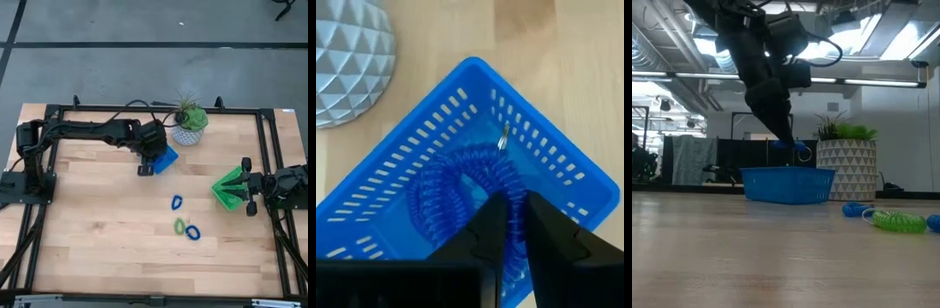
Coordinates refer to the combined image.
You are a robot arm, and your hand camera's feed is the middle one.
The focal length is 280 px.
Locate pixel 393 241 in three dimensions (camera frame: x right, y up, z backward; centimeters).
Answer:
(-5.5, -6.4, -20.4)

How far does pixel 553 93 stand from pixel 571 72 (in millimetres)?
21

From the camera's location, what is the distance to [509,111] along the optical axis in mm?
165

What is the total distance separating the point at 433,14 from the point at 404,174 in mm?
135

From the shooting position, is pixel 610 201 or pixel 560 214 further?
pixel 610 201

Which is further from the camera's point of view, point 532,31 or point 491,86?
point 532,31

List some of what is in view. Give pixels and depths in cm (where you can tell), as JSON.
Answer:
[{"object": "blue basket", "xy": [573, 162], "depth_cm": 14.3}, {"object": "blue coil ring", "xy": [465, 183]}]

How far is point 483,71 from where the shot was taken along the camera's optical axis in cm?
15.2

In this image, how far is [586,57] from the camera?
201 millimetres

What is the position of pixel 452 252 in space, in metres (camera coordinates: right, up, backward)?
(-0.004, -0.021, -0.061)

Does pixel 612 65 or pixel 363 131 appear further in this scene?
pixel 363 131

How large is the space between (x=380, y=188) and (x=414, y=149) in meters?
0.036

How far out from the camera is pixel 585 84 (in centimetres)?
19.9

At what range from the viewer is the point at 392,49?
221 millimetres

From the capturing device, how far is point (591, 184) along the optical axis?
0.458ft

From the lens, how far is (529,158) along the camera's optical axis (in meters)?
0.192

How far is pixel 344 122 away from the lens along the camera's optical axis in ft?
0.755

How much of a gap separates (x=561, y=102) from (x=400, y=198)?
0.139m
